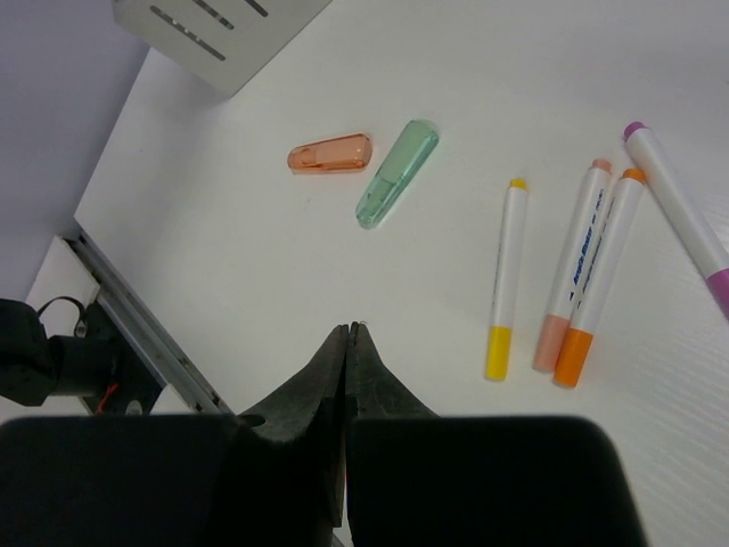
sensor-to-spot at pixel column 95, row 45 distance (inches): 23.6
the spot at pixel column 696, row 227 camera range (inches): 8.5
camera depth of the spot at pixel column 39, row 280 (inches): 26.3
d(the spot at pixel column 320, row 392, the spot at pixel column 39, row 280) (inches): 29.7
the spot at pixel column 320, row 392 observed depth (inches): 3.5
